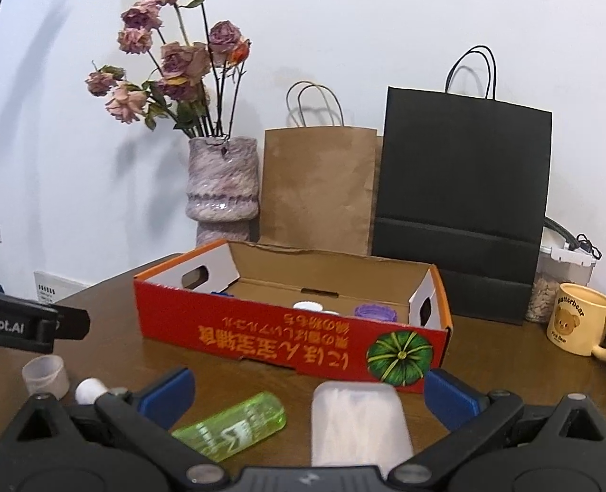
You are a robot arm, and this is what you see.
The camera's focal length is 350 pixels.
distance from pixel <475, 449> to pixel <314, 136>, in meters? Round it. ~0.57 m.
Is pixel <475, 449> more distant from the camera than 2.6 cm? Yes.
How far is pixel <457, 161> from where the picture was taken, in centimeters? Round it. ~46 cm.
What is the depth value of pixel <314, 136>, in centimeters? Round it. ~58 cm.
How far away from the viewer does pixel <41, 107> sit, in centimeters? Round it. ~89 cm.
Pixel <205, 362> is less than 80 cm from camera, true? Yes.
